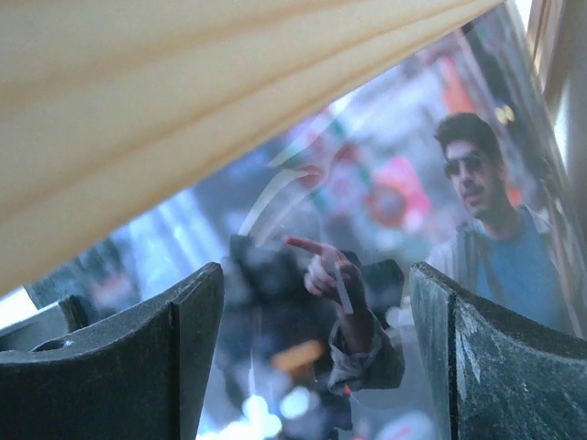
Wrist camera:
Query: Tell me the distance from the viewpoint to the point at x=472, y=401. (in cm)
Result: 8.6 cm
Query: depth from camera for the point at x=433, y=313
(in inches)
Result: 4.5 in
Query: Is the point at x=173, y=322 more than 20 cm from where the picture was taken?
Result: no
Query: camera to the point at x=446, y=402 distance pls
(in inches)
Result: 4.1 in
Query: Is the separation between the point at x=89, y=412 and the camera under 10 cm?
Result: yes
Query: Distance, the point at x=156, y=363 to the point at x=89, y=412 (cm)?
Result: 2.5 cm
